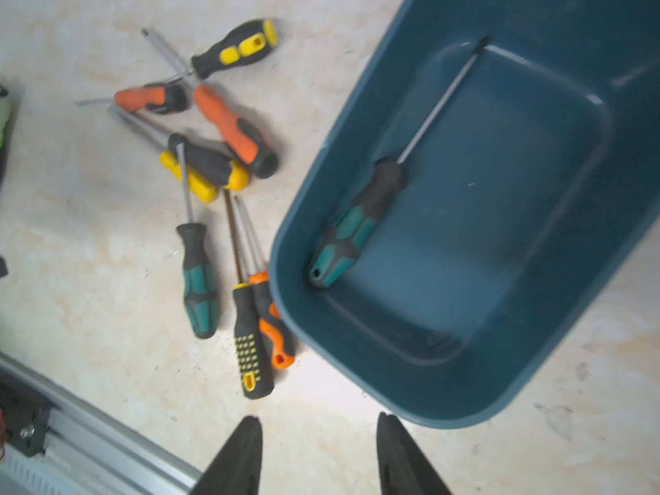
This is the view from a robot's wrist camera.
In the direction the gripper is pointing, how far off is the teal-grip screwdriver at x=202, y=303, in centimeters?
14.4 cm.
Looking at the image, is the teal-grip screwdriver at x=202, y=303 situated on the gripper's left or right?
Left.
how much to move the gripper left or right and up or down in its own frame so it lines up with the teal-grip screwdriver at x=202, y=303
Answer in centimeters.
10.7 cm left, 5.6 cm down.
